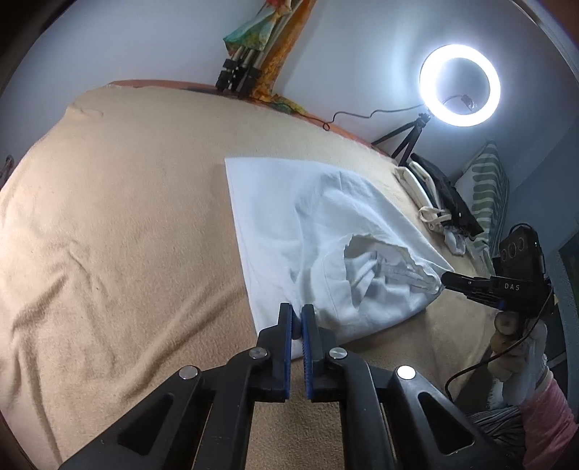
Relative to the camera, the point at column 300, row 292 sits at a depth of 156 millimeters.
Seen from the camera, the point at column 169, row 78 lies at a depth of 322 millimeters.
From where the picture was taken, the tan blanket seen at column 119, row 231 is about 131 millimeters away.
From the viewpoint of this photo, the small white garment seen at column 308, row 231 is 197 millimeters away.
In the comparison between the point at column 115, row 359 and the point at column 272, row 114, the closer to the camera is the point at column 115, row 359.
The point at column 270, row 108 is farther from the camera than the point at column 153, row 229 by 254 millimeters.
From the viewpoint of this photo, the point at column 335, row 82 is 427 millimeters away.
